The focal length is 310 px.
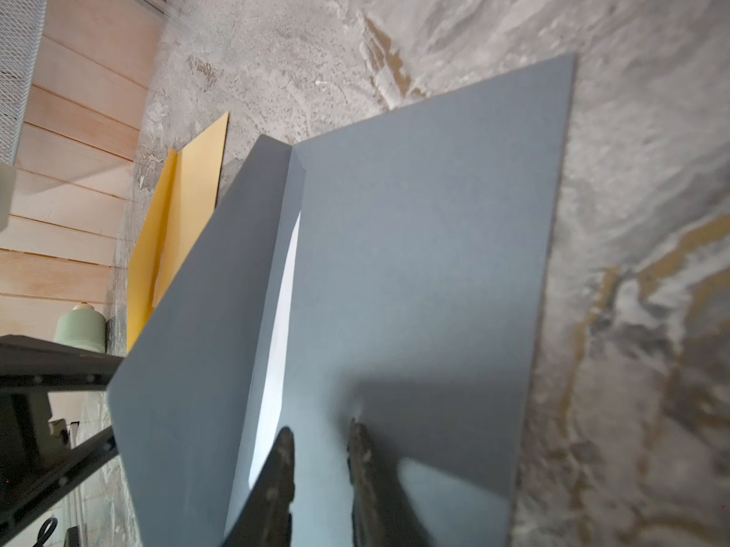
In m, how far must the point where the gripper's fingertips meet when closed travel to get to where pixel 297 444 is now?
0.026

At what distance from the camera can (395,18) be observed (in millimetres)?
118

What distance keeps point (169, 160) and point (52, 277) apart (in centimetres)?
38.4

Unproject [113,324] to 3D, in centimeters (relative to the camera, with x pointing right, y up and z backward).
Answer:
(-34.6, -6.6, -37.9)

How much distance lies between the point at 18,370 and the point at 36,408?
1.5 cm

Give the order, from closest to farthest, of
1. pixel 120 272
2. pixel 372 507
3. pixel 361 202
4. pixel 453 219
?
pixel 372 507
pixel 453 219
pixel 361 202
pixel 120 272

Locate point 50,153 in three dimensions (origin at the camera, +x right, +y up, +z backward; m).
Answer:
(-0.485, 0.173, -0.409)

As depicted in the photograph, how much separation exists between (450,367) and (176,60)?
45.5 cm

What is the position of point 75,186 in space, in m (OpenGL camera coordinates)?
(-0.471, 0.133, -0.437)

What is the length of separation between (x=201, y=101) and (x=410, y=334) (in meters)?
0.286

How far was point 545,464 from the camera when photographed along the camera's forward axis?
7.1 cm

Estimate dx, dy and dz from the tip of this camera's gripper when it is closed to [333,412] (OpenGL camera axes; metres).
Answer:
(0.001, 0.005, -0.011)

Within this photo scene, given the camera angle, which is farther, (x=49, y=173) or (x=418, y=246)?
(x=49, y=173)

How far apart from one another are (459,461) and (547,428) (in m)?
0.022

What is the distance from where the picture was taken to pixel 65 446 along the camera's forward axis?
10.1 centimetres

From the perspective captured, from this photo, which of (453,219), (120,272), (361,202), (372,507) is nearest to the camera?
(372,507)

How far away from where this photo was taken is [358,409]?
0.327 feet

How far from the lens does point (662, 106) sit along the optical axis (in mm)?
69

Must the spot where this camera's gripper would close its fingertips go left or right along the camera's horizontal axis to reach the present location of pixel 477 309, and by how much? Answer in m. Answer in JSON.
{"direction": "right", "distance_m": 0.040}

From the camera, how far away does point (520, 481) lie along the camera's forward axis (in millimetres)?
73

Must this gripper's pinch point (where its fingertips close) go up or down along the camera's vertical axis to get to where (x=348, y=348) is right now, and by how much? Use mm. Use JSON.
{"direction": "up", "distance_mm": 25}

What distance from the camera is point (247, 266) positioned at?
5.13 inches

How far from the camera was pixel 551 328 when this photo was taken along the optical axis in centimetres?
7.4

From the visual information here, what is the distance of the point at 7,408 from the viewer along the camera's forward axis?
0.282ft

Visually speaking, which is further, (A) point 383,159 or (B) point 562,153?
(A) point 383,159

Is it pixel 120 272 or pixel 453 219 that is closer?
pixel 453 219

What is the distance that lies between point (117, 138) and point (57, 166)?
0.096m
